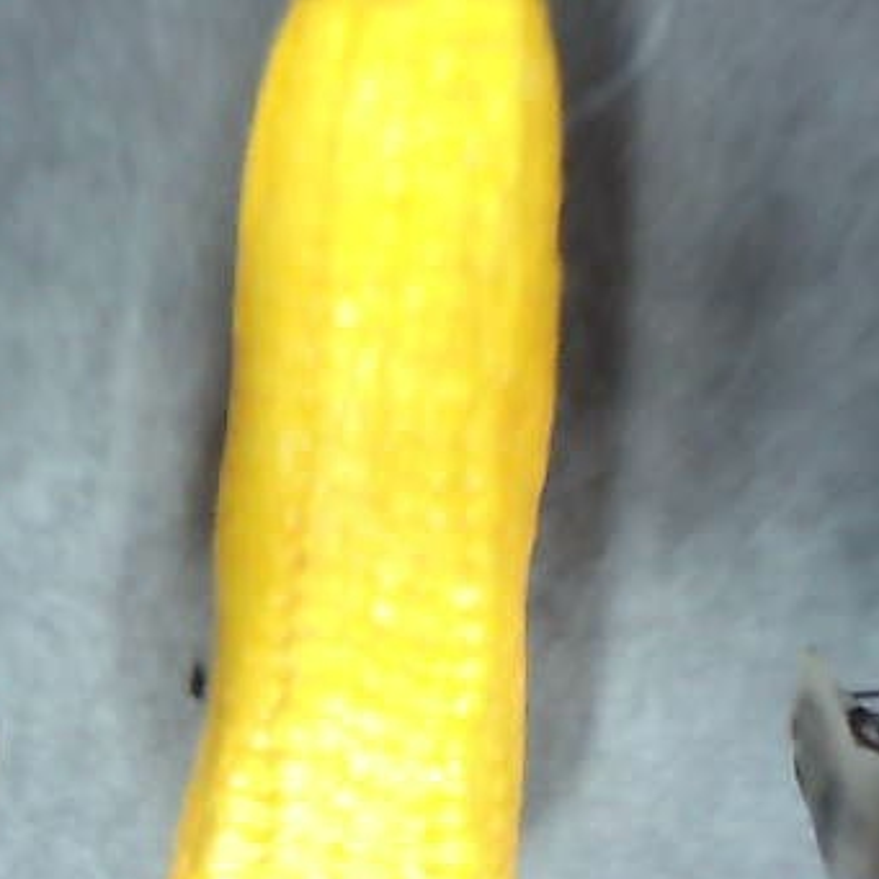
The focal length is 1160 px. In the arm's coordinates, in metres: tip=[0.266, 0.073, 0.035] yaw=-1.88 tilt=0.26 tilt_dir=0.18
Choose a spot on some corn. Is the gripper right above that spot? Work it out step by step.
Corn: pixel (372, 519)
Where the gripper would land: (403, 712)
Offset right in the picture ≈ -0.003 m
Offset up in the picture ≈ 0.023 m
Picture right, in the arm's axes = (cos(yaw), sin(yaw)) = (cos(-1.88), sin(-1.88)) = (-0.304, -0.953)
Picture up, in the arm's axes = (-sin(yaw), cos(yaw)) = (0.953, -0.304)
Move = offset right · picture right + offset up · picture up = -0.003 · (-0.304, -0.953) + 0.023 · (0.953, -0.304) = (0.023, -0.004) m
Target = tip + move = (0.266, 0.073) + (0.023, -0.004) = (0.289, 0.069) m
Distance to move = √(0.023² + (-0.004)²) = 0.023 m
Lined up (within 0.02 m)? 0.023 ≥ 0.02, so no
